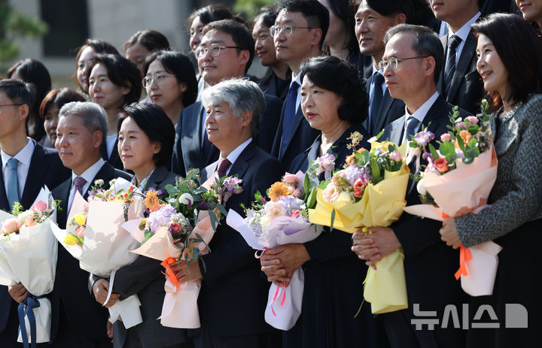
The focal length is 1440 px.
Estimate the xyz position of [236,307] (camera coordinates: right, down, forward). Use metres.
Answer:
(-0.21, 0.80, 8.69)

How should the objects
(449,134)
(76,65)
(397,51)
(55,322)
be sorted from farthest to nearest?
(76,65)
(55,322)
(397,51)
(449,134)

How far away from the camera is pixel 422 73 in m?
8.45

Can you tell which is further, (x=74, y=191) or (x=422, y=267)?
(x=74, y=191)

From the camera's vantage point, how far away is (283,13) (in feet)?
38.4

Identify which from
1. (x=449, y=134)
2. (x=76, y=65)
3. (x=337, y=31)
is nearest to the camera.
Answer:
(x=449, y=134)

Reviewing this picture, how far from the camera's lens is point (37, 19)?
4000cm

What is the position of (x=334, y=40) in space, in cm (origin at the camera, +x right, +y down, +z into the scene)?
(55, -115, 1248)

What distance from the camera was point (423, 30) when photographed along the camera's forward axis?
872cm

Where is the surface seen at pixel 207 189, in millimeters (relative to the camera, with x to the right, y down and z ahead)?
(-387, 96, 8781)

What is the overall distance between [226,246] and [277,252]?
2.13 ft

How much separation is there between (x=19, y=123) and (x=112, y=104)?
4.34 ft

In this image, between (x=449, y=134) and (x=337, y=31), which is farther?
(x=337, y=31)

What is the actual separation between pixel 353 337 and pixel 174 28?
29.2 metres

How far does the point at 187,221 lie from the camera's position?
859 centimetres

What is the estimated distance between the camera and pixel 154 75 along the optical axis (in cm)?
1268

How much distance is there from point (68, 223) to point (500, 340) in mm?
3524

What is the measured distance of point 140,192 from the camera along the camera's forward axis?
9508mm

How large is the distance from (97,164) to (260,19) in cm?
304

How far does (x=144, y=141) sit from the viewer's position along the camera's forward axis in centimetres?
1039

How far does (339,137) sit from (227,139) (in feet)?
3.29

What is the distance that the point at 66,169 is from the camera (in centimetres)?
1188

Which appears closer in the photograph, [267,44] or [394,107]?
[394,107]
